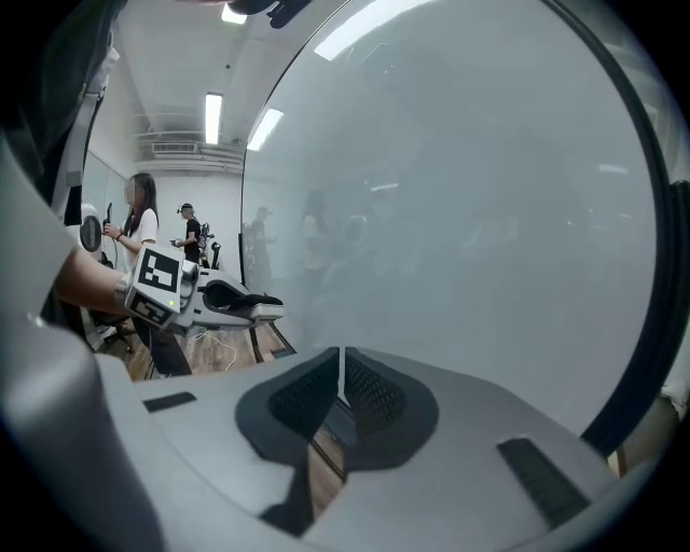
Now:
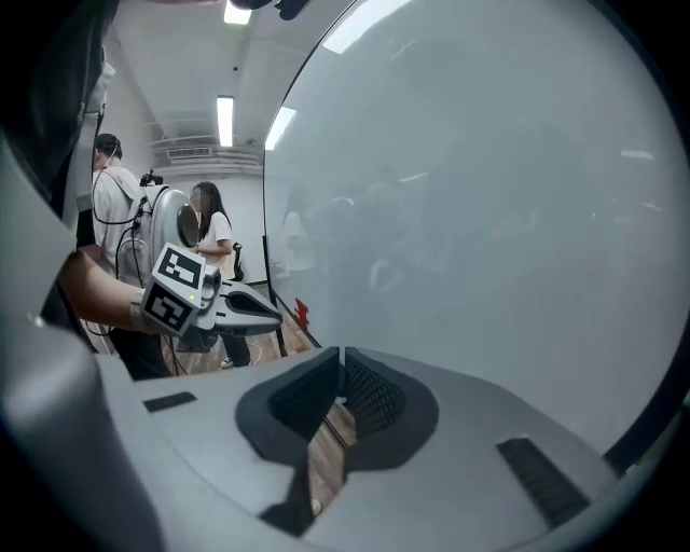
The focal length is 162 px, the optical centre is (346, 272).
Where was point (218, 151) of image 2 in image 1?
[203, 148]
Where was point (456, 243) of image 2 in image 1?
[383, 224]
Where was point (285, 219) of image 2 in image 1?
[263, 219]
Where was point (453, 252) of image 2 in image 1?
[381, 233]
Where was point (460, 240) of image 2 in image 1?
[387, 222]
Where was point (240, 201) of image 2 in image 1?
[222, 199]
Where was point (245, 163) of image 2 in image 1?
[229, 162]
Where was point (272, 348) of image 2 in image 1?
[247, 351]
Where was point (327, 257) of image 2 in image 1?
[289, 249]
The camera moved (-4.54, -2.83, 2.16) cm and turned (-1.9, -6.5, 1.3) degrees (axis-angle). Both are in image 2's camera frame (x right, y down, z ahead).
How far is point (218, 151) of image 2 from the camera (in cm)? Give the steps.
Match in image 1: (203, 148)
Lens distortion: too large to triangulate
Depth by eye ≈ 242.5 cm
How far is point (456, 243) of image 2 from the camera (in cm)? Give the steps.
Match in image 1: (383, 224)
Lens distortion: too large to triangulate
Depth by eye ≈ 13.0 cm
